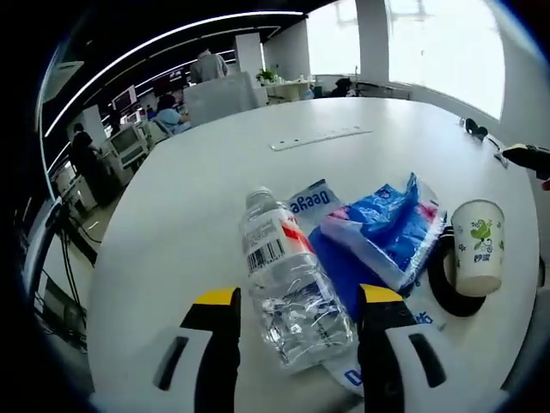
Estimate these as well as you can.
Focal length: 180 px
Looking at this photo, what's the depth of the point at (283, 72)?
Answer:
162.0 in.
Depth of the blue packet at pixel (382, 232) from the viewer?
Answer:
5.7 in.
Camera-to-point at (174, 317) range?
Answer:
5.3 in.
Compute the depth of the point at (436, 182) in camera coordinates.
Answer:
10.0 in.
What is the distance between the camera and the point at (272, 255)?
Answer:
4.7 in.
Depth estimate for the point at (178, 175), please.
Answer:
14.1 in.
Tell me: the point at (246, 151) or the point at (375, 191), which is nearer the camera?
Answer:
The point at (375, 191).
